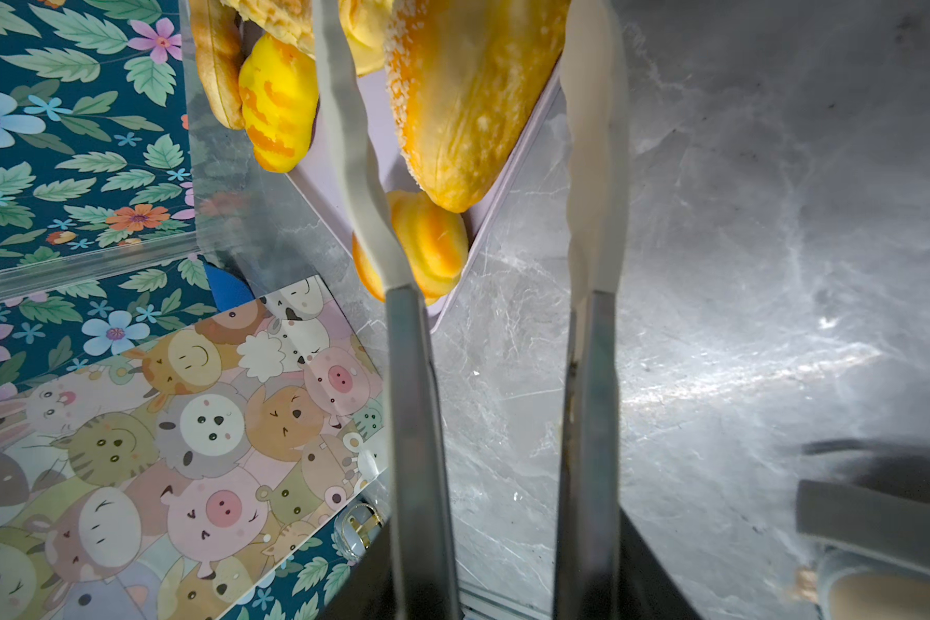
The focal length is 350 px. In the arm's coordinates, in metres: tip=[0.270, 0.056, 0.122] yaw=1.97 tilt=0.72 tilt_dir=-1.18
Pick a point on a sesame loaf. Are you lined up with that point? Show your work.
Sesame loaf: pixel (470, 97)
Spot straight below the gripper: (652, 330)
Offset right in the picture ~ -0.060 m
Offset up in the picture ~ 0.092 m
Picture right, in the arm's axes = (cos(yaw), sin(yaw)) = (cos(1.97), sin(1.97)) = (-0.389, 0.921)
Picture up, in the arm's axes = (-sin(yaw), cos(yaw)) = (-0.921, -0.389)
Move = offset right * picture right + offset up * picture up = -0.060 * (-0.389, 0.921) + 0.092 * (-0.921, -0.389) = (-0.061, -0.091) m
Goal = tip + move = (0.270, 0.056) + (-0.061, -0.091) = (0.209, -0.035) m
Distance to move = sqrt((-0.061)**2 + (-0.091)**2) = 0.110 m
Lined up (within 0.02 m)? 0.110 >= 0.02, so no
